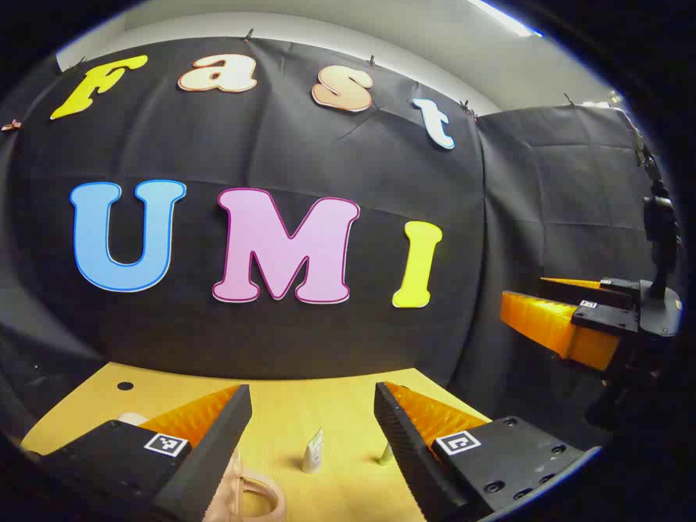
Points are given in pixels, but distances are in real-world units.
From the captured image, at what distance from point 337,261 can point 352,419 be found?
0.496 metres

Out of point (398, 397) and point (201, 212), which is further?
point (201, 212)

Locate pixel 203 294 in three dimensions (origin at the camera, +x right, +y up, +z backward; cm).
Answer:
(-37.8, -9.9, -57.3)

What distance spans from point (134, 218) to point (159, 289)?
0.764ft

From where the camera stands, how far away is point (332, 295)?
0.689 meters

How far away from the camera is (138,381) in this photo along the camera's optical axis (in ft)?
1.516

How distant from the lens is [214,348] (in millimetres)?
603

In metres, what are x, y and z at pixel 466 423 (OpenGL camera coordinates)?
(0.051, -0.072, -0.072)

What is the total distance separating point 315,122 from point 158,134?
1.529ft

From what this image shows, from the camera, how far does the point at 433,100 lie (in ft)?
2.704

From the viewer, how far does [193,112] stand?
19.57 inches

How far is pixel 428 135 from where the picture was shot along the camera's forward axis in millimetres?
800

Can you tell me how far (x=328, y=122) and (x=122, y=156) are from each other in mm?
627

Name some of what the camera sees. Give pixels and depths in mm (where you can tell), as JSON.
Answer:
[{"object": "loop handle", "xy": [280, 502]}, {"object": "wooden table", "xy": [290, 411], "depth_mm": 532}, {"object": "pale pink suitcase", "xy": [222, 511]}, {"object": "small white tube", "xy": [314, 452], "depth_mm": 310}, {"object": "small green tube", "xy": [387, 454]}]

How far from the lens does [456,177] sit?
83.8 cm

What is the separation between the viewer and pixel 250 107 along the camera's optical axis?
0.558 metres

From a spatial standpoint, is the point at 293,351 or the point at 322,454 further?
the point at 293,351

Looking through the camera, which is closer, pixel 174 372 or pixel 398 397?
pixel 398 397
